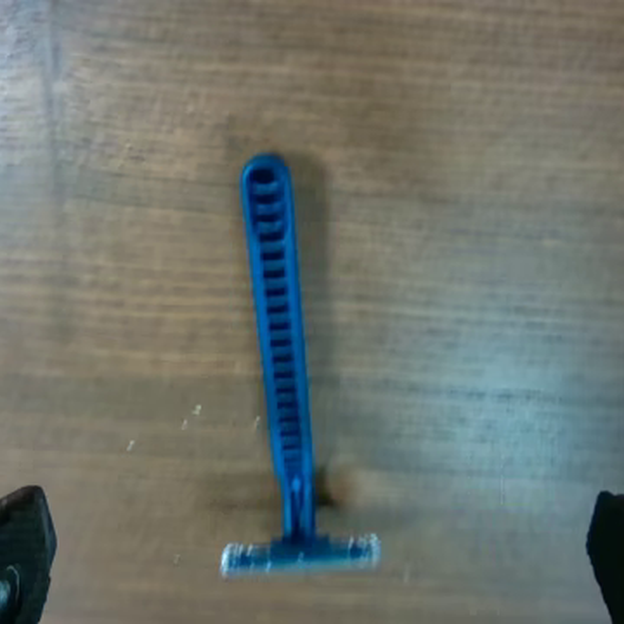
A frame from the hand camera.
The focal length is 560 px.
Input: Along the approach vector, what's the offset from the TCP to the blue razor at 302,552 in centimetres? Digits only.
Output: 4.0
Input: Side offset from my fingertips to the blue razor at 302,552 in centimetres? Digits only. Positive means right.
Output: -0.9
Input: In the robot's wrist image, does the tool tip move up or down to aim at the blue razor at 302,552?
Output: down
